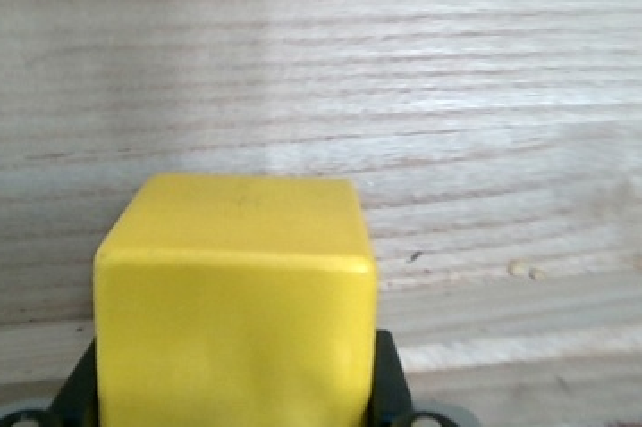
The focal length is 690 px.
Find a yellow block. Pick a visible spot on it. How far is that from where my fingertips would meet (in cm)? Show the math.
Where the fingertips would meet: at (248, 368), depth ≈ 16.4 cm
Yellow block: at (236, 283), depth ≈ 11.9 cm
Forward = object depth − fingertip depth = 11.9 − 16.4 = -4.5 cm
Right of the fingertips ≈ 0.1 cm
Down from the fingertips ≈ -3.1 cm
Total distance = √(forward² + right² + down²) = √((-4.5)² + 0.1² + (-3.1)²) = 5.5 cm
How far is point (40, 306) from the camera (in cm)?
21.3
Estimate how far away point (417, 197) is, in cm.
22.4
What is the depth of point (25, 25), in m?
0.201
